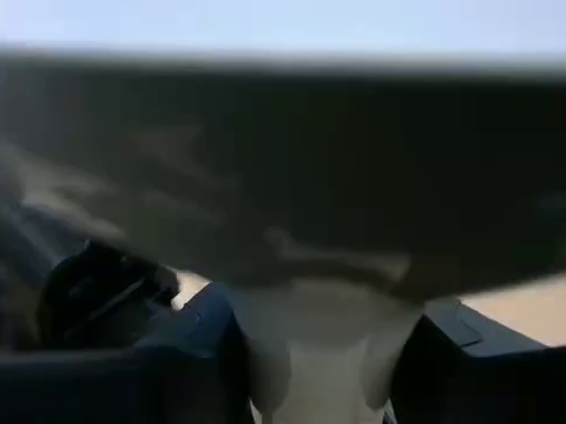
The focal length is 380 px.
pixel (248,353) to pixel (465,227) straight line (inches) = 2
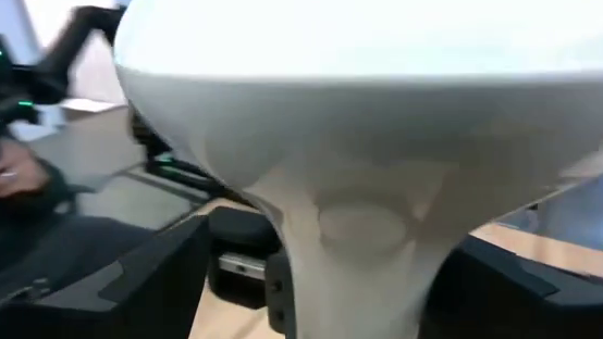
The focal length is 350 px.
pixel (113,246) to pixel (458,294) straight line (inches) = 28
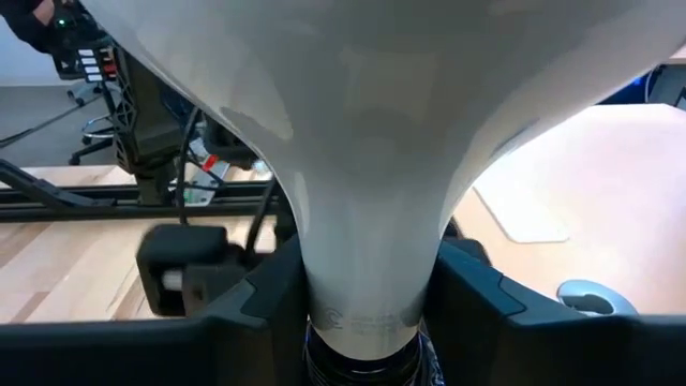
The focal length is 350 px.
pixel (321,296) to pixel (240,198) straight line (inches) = 19
